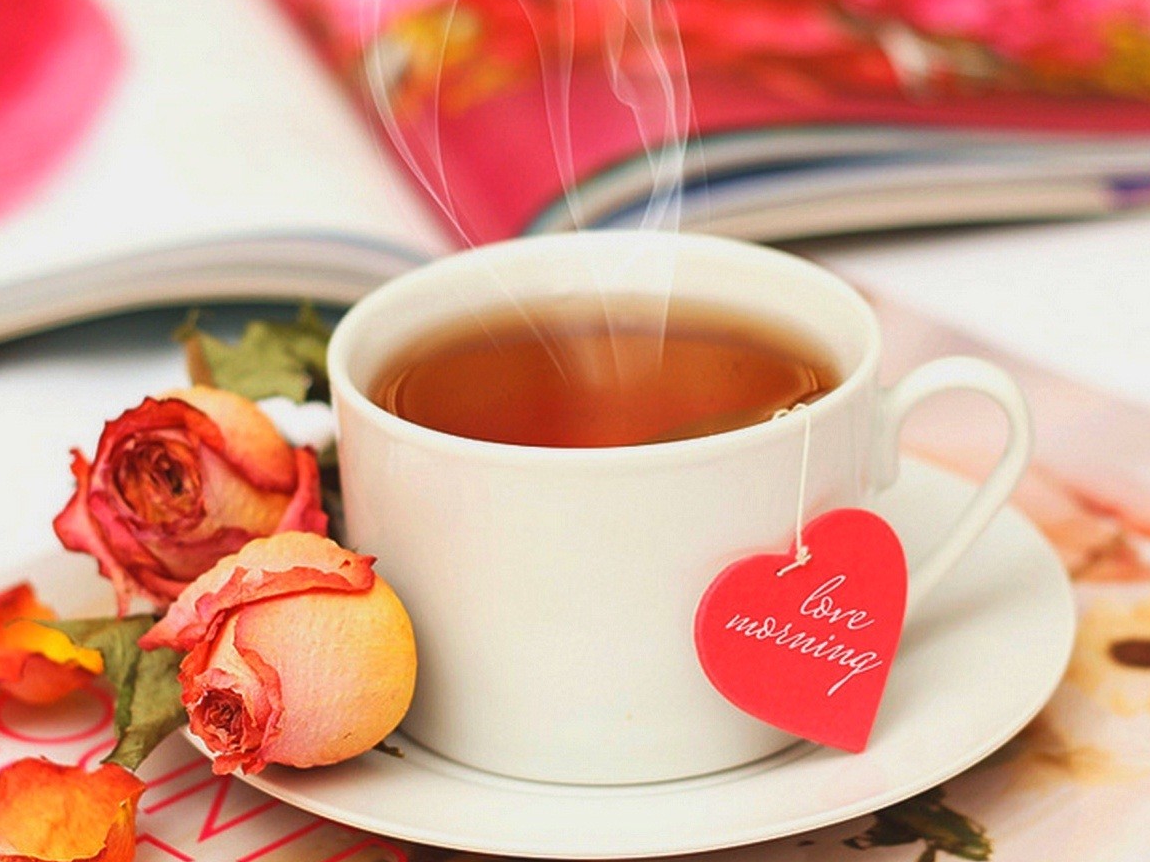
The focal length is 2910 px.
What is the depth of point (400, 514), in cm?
44.2
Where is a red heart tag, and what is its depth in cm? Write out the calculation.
Pixel: (810, 629)
Edges: (757, 717), (876, 516)
Size in pixels = sqrt((876 - 757)^2 + (717 - 516)^2) = 234 px
Actual size: about 3.5 cm
Distance from the camera = focal length * actual size / size in pixels = 2910 * 3.5 / 234 = 43.5 cm
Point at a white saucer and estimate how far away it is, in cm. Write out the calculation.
Pixel: (793, 788)
Edges: (252, 782), (1075, 621)
Size in pixels = sqrt((1075 - 252)^2 + (782 - 621)^2) = 839 px
Actual size: about 12.7 cm
Distance from the camera = focal length * actual size / size in pixels = 2910 * 12.7 / 839 = 44.0 cm
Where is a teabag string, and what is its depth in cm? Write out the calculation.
Pixel: (803, 475)
Edges: (795, 569), (801, 402)
Size in pixels = sqrt((801 - 795)^2 + (569 - 402)^2) = 167 px
Actual size: about 2.5 cm
Distance from the camera = focal length * actual size / size in pixels = 2910 * 2.5 / 167 = 43.6 cm
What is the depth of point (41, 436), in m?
0.610
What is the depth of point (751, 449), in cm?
42.7
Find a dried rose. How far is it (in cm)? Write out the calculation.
Pixel: (184, 491)
Edges: (58, 537), (303, 448)
Size in pixels = sqrt((303 - 58)^2 + (537 - 448)^2) = 261 px
Actual size: about 4.1 cm
Distance from the camera = focal length * actual size / size in pixels = 2910 * 4.1 / 261 = 45.7 cm
